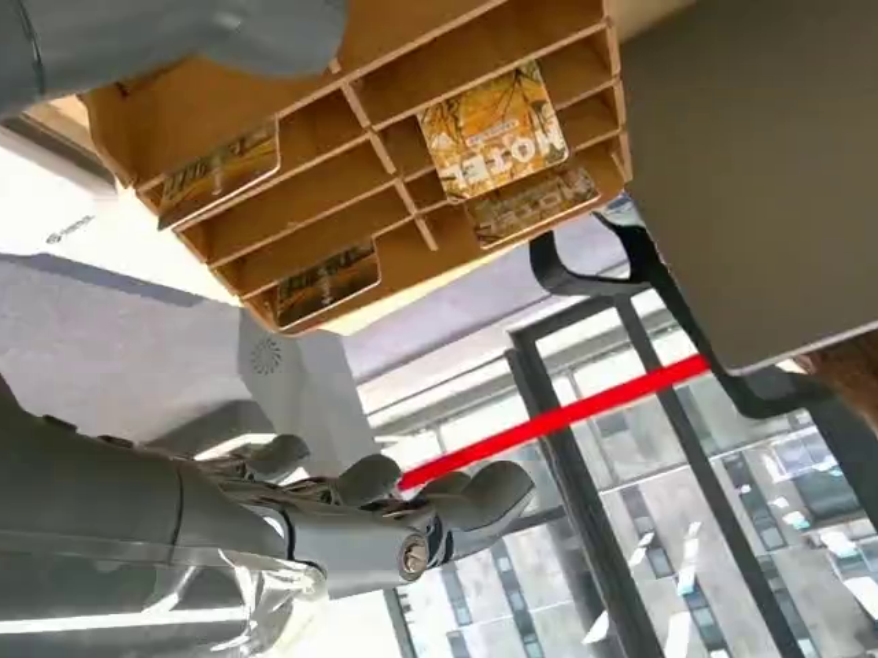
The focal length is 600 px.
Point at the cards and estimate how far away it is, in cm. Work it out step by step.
Position in the image: (491, 130)
Endpoints: (431, 157), (553, 109)
Size in the image = √((553 - 431)² + (157 - 109)²) = 131 px
Actual size ≈ 5.4 cm
Distance = focal length · actual size / size in the image = 600 · 5.4 / 131 = 24.7 cm
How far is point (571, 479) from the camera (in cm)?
311.8
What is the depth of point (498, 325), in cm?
352.0
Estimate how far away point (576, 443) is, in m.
3.210
